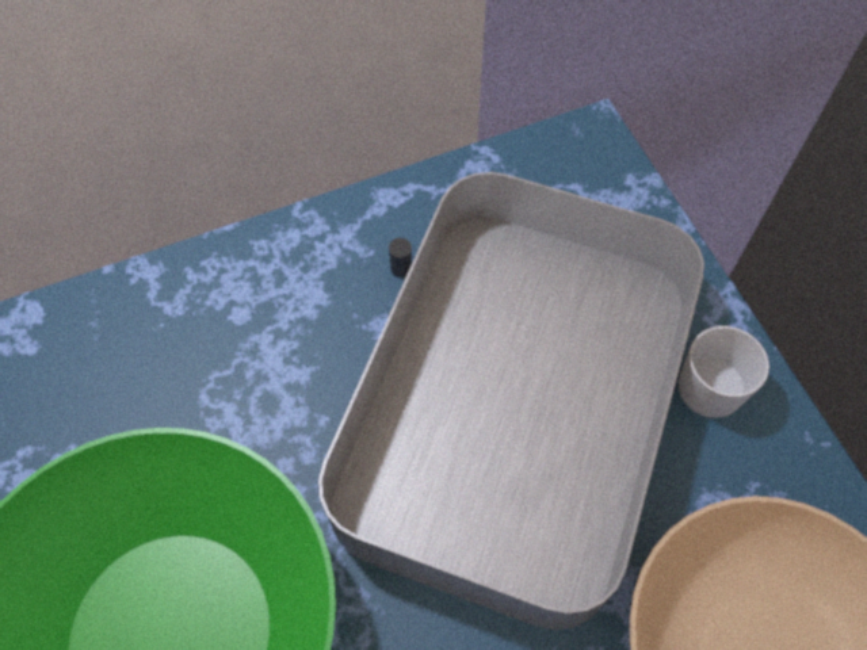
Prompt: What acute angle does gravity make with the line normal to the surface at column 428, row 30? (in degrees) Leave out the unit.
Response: 90

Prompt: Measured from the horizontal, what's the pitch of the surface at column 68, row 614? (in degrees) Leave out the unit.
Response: 51

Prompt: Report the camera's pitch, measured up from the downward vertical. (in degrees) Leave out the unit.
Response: 28

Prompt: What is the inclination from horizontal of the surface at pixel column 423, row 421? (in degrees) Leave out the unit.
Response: 0

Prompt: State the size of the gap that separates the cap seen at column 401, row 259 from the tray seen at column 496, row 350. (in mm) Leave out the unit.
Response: 12

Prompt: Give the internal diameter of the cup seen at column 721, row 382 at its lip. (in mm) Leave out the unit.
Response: 52

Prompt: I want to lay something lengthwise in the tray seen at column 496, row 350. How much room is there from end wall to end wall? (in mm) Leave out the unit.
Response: 295

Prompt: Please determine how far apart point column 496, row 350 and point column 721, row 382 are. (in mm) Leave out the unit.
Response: 168

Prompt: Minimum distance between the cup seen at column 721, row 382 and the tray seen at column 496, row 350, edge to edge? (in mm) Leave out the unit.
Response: 6

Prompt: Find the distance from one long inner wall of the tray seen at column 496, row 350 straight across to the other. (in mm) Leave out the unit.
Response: 196

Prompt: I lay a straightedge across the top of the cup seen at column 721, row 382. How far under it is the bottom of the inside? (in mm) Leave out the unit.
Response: 42

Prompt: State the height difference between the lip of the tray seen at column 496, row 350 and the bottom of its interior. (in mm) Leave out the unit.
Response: 59

